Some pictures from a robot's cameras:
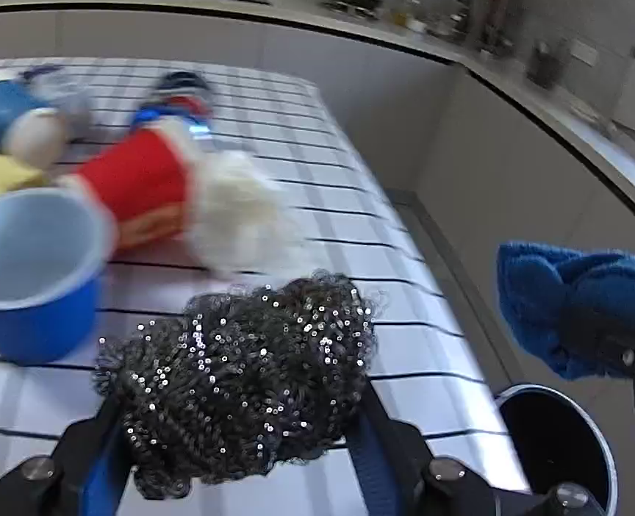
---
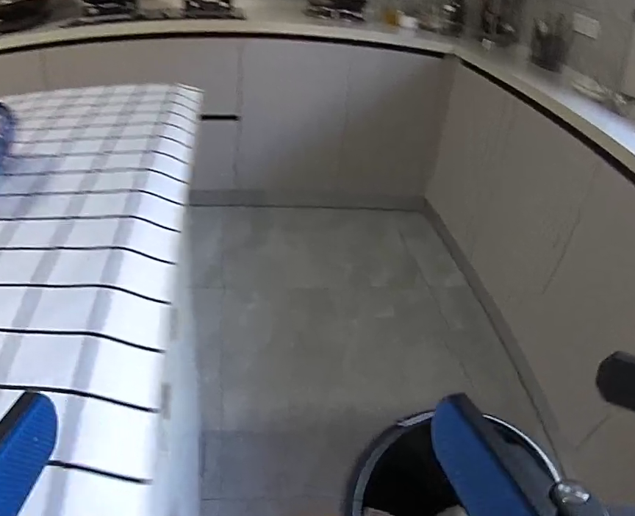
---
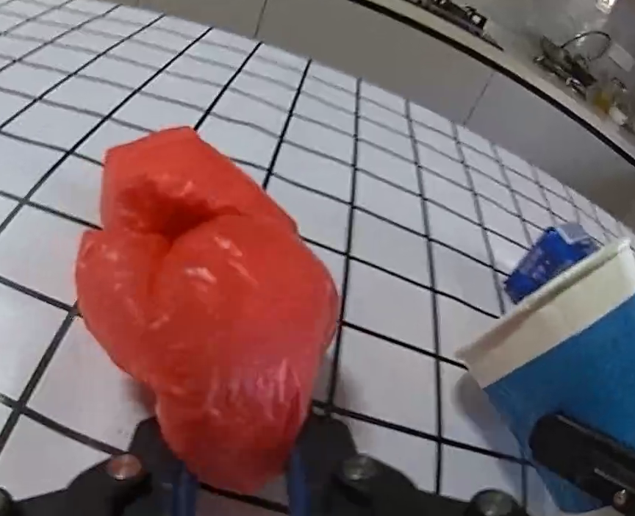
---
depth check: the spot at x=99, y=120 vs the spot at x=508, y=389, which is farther the spot at x=99, y=120
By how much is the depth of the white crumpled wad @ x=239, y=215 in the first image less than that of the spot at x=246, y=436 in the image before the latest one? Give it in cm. 85.4 cm
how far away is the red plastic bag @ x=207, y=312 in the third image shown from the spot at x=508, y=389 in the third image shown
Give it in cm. approximately 10.4 cm
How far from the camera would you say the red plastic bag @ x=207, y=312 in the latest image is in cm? approximately 8.3 cm
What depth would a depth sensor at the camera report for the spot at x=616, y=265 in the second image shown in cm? approximately 91.9 cm
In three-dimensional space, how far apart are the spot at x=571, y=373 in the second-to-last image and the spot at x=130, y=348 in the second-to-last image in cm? approximately 119.7 cm
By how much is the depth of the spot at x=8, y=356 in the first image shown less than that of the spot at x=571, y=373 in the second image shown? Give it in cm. 90.5 cm
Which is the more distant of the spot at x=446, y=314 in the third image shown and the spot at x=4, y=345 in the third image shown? the spot at x=446, y=314 in the third image shown
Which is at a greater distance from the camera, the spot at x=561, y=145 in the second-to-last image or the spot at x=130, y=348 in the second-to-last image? the spot at x=561, y=145 in the second-to-last image
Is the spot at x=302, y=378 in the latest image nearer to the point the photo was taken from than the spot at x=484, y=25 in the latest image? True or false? true
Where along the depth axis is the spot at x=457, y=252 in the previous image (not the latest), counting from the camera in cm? approximately 174.0 cm
